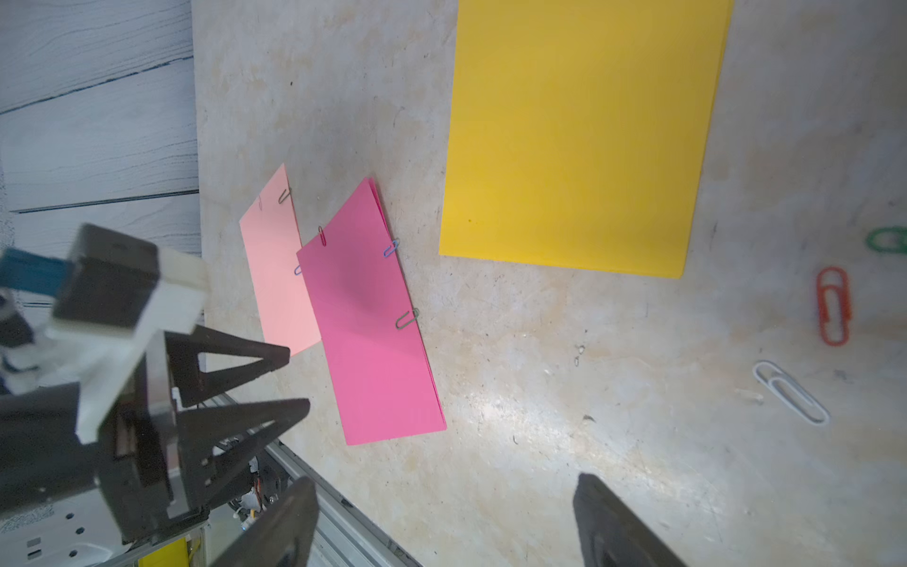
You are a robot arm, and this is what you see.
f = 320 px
(1) To slide the white clip away from the centre of the photo, which side of it should I push, right or left?
Solution: Left.
(2) After giving the photo a quarter turn to the left, is the gripper below or above the white clip?
Solution: Below.
